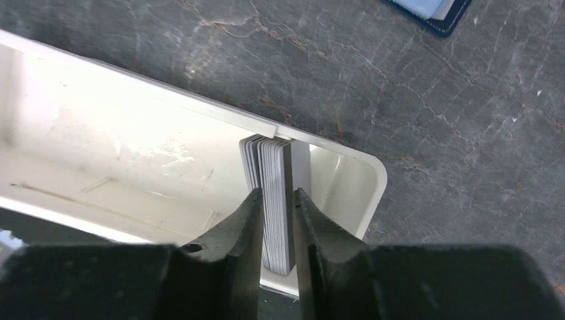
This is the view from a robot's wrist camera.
Input: Do you know how far the fingertips are from the white tray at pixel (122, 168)?
Output: 14.0 centimetres
